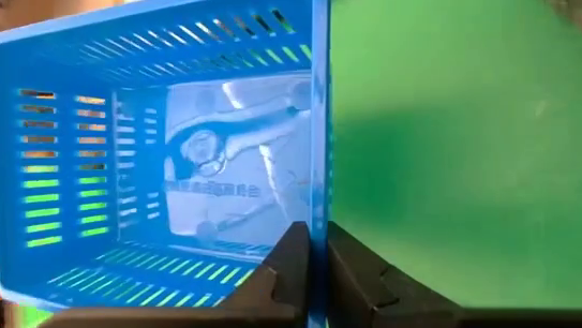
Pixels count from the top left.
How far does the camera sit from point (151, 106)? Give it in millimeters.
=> About 207 mm
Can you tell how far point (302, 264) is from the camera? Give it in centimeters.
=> About 7.4 cm
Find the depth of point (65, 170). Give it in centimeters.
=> About 19.0 cm
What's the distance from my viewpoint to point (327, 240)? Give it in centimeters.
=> About 9.0 cm
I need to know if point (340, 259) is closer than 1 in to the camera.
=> Nope
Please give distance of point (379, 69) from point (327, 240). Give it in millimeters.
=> About 123 mm
